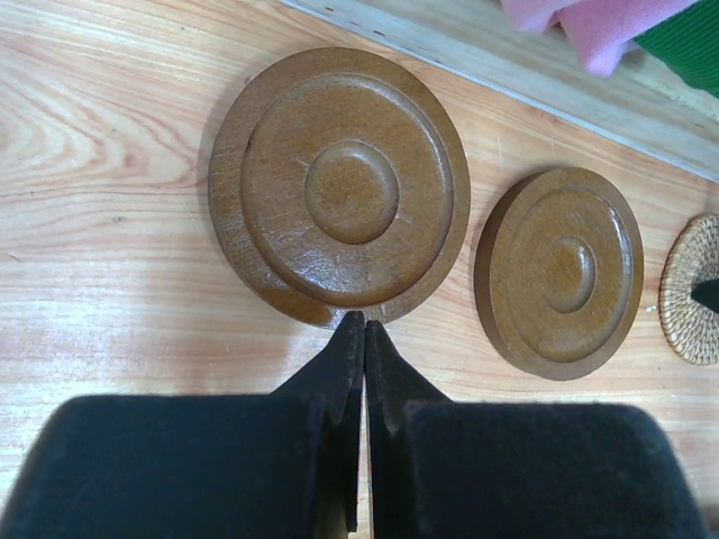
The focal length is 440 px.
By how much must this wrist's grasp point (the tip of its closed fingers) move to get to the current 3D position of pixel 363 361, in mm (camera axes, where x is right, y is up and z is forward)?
(0, -2, -45)

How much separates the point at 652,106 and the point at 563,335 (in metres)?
0.115

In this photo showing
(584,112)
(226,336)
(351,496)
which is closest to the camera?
(351,496)

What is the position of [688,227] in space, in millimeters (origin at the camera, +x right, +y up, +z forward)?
(207, 30, 278)

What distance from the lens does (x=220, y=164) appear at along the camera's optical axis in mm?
152

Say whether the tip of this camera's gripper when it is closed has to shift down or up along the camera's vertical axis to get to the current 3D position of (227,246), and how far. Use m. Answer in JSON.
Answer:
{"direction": "up", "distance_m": 0.028}

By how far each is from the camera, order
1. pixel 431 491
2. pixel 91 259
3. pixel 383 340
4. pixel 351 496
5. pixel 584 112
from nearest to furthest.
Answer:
1. pixel 431 491
2. pixel 351 496
3. pixel 383 340
4. pixel 91 259
5. pixel 584 112

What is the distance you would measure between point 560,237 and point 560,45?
94 mm

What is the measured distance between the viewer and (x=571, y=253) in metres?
0.228

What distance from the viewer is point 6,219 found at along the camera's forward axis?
0.136 m

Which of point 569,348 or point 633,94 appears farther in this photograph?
point 569,348

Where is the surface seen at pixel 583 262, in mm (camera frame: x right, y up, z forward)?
(115, 6, 232)

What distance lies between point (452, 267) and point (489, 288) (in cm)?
2.4

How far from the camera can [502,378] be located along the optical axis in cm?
22.4

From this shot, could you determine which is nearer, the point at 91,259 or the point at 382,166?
the point at 91,259

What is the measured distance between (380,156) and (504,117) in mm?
77

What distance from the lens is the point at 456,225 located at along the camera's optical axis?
0.193 meters

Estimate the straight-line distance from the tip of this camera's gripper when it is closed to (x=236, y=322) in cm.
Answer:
5.2

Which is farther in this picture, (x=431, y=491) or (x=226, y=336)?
(x=226, y=336)

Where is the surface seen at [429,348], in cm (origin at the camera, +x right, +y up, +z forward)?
(2.9, -3.5, 20.4)

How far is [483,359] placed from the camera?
0.218 m

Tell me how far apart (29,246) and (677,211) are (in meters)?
0.335

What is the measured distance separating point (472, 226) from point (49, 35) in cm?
17.6

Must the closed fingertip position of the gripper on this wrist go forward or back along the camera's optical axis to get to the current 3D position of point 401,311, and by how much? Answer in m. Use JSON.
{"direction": "forward", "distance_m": 0.035}

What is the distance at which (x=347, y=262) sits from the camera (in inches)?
6.90

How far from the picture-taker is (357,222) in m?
0.177

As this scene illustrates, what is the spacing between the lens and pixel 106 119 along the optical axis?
145 mm
